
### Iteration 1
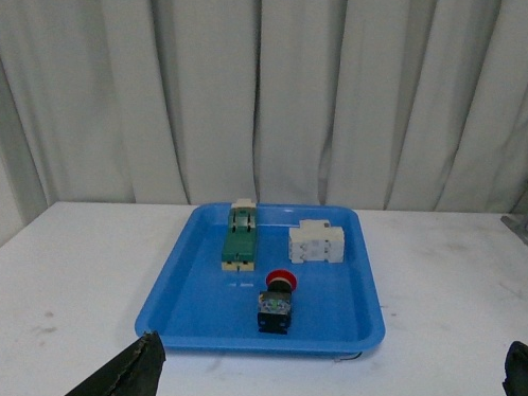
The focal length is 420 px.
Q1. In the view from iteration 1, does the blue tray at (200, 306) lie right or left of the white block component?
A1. left

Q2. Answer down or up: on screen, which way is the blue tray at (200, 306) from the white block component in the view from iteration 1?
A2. down


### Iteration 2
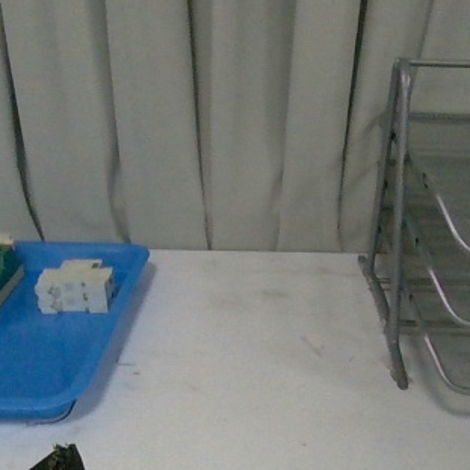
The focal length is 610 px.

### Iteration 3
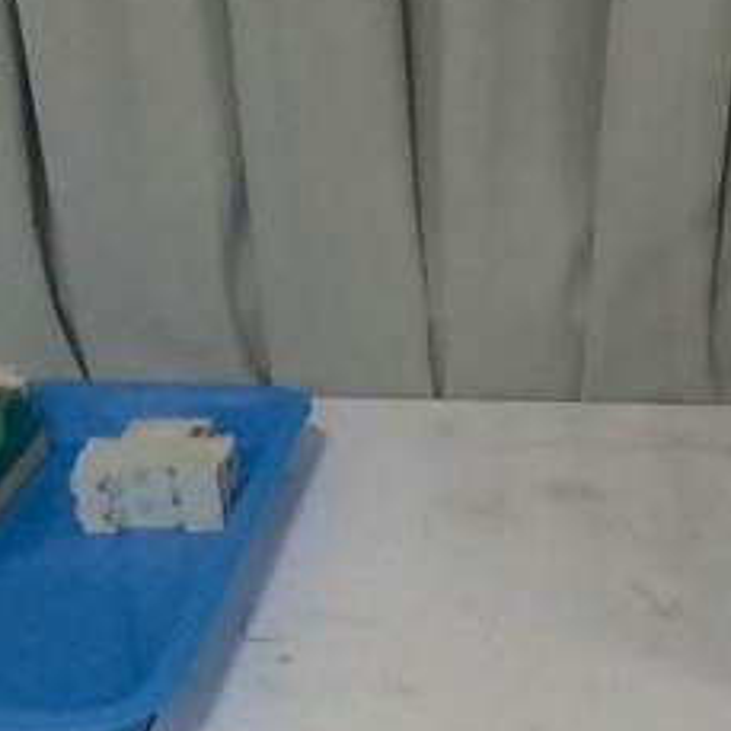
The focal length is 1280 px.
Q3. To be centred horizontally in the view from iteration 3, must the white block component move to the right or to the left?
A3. right

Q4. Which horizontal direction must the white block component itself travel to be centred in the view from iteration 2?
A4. right

